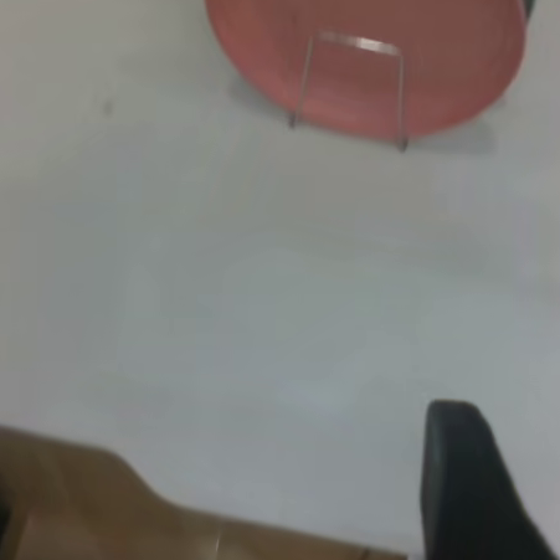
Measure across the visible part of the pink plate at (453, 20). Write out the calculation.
Real span ~ 20.6 cm
Edges: (226, 51), (523, 51)
Apparent span = 523 - 226 = 297 px
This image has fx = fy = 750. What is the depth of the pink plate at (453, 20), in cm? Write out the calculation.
Depth = focal length * real span / apparent span = 750 * 20.6 / 297 = 52.0 cm
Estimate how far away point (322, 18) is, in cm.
53.4
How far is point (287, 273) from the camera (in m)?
0.52
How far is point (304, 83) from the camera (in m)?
0.56
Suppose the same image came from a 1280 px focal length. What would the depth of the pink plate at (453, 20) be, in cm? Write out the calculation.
Depth = focal length * real span / apparent span = 1280 * 20.6 / 297 = 88.8 cm
